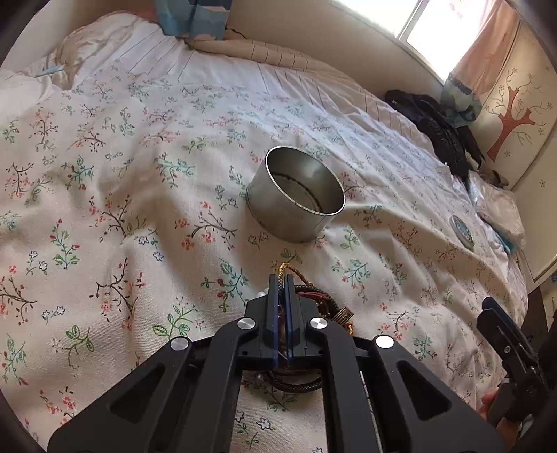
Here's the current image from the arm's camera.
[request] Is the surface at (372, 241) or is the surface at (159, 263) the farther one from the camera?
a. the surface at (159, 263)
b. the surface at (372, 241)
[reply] b
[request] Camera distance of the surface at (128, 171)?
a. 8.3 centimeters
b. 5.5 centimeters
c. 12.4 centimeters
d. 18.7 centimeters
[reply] d
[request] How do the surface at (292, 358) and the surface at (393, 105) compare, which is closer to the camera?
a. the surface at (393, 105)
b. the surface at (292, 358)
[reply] b
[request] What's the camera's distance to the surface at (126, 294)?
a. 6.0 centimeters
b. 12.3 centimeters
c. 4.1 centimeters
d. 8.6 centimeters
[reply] b
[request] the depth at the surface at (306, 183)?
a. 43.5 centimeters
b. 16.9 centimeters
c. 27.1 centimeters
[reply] c
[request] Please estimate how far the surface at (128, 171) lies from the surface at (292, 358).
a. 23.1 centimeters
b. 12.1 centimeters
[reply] a
